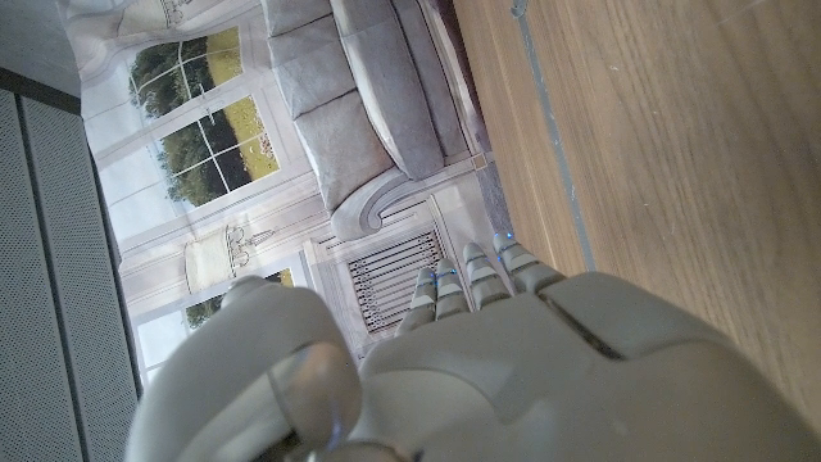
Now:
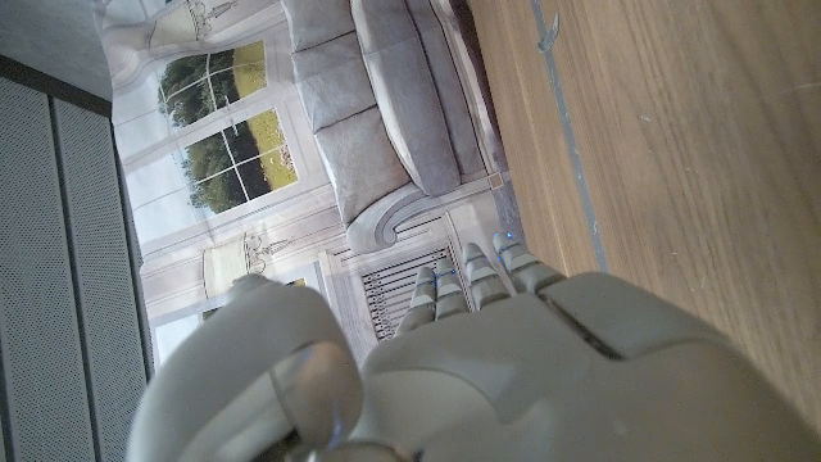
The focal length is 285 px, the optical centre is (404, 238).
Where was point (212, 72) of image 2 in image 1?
[185, 60]
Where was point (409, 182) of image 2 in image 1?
[393, 167]
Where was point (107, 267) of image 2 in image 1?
[86, 267]
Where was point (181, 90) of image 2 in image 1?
[153, 80]
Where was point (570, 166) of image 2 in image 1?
[547, 134]
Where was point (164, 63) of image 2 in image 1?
[134, 52]
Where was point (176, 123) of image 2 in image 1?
[149, 115]
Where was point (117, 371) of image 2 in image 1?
[103, 377]
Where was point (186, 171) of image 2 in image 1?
[162, 164]
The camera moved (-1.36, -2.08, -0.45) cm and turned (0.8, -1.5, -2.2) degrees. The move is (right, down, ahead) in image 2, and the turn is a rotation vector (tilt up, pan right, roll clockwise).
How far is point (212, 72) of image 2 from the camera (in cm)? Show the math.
In image 1: (185, 60)
Lens distortion: small, but non-square pixels can throw off triangulation
Depth ~ 63.2 cm
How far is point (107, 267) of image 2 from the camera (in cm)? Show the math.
In image 1: (86, 267)
Lens distortion: small
Corrected for the turn = (86, 267) rotated by (-0.8, 1.5, 2.2) degrees = (101, 258)
Disparity in y = 258 - 267 = -9 px, too small to triangulate
Depth ~ 115.1 cm
